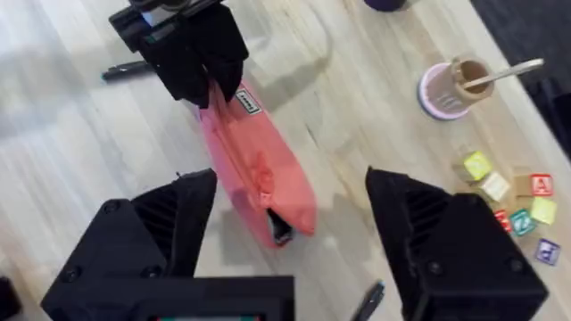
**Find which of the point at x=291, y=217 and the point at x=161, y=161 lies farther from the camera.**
the point at x=161, y=161

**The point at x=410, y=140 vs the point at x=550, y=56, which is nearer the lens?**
the point at x=410, y=140

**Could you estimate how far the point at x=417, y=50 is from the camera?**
47.5 cm

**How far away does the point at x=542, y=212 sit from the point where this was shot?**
43.0 cm

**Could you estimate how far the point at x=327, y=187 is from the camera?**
43.7 cm

